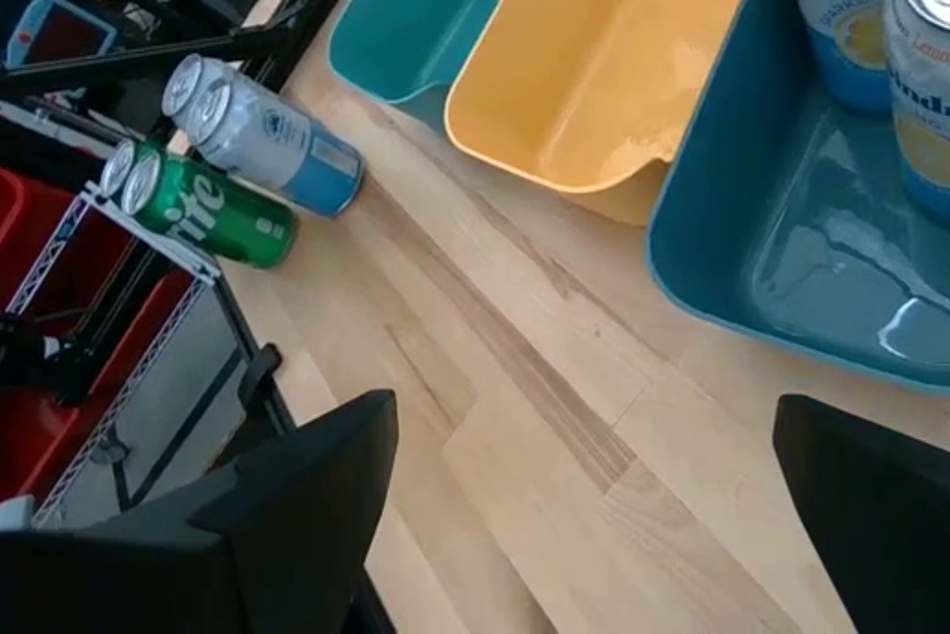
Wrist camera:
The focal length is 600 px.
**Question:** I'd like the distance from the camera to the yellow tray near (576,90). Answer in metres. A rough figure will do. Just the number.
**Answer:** 0.39

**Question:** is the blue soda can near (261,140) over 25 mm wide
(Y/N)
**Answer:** Y.

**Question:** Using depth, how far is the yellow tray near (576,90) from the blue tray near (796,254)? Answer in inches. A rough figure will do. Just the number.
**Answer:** 7

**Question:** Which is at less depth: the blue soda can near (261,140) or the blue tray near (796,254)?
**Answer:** blue tray

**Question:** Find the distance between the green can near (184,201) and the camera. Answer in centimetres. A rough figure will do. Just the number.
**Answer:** 46

